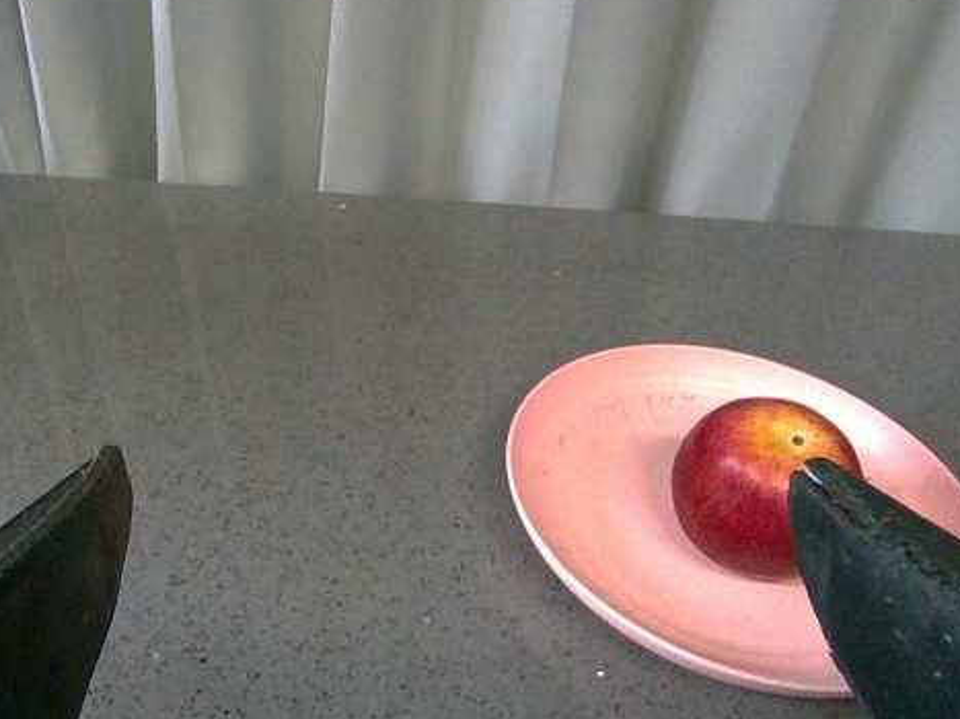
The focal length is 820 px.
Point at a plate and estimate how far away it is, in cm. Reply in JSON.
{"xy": [605, 485], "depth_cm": 43.1}
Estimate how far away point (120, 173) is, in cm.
78.1
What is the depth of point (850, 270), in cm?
64.4
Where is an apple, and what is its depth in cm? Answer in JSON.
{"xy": [749, 479], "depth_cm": 35.4}
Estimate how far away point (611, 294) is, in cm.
60.7
